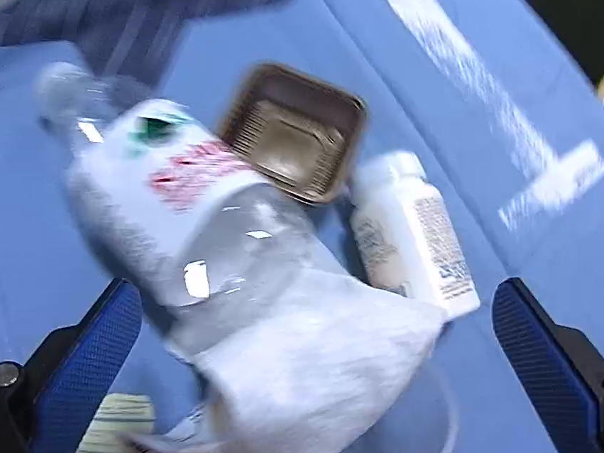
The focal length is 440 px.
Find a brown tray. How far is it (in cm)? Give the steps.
Location: (294, 133)
Edges: (235, 100), (351, 161)
Apparent size = sqrt((351 - 235)^2 + (161 - 100)^2) = 131 px
Physical size: about 7.0 cm
Distance from the camera = focal length * physical size / apparent size = 440 * 7.0 / 131 = 23.5 cm
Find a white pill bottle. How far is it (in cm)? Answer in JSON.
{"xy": [412, 239], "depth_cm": 19.4}
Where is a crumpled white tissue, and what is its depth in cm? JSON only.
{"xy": [319, 360], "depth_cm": 14.0}
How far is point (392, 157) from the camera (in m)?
0.22
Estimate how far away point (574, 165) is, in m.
0.28
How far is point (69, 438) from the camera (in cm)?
6.1
